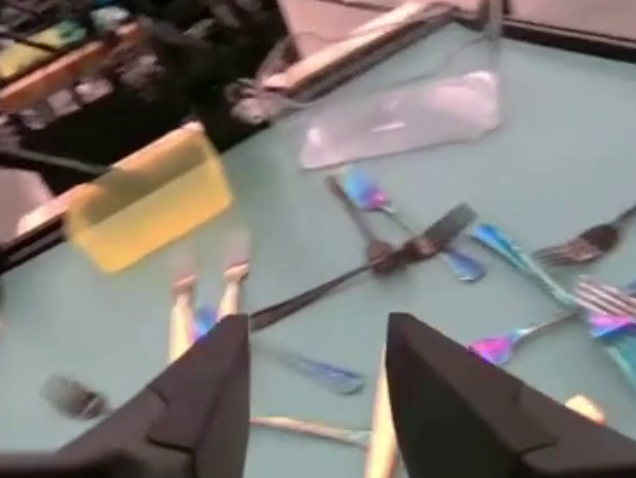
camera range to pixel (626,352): 32.7 cm
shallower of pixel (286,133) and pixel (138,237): pixel (138,237)
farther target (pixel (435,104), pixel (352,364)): pixel (435,104)
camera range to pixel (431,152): 57.1 cm
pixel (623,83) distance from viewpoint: 54.2 cm
